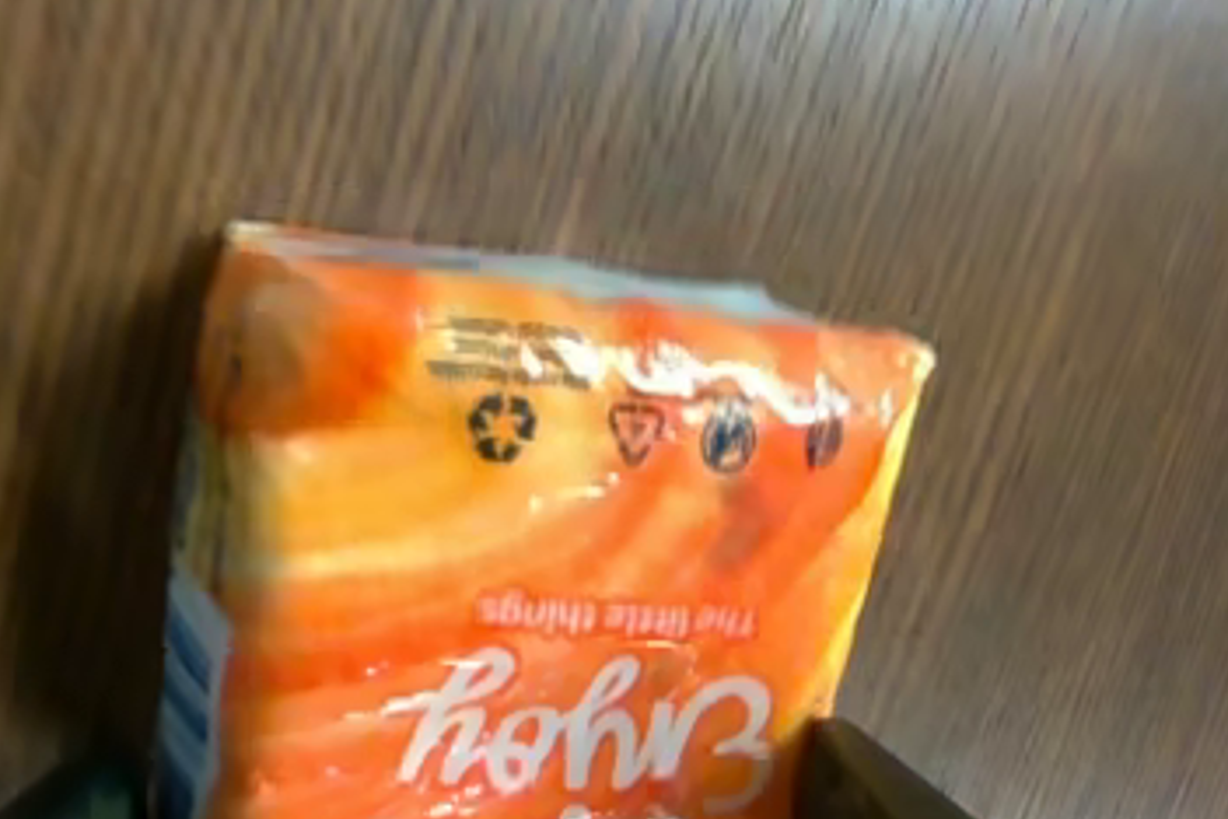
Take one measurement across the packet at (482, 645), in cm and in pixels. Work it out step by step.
Real size ≈ 5.1 cm
Opposite edges: (168, 609), (835, 687)
Apparent size = √((835 - 168)² + (687 - 609)²) = 672 px
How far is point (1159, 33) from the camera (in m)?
0.12
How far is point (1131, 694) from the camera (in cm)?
14.8
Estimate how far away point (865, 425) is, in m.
0.09
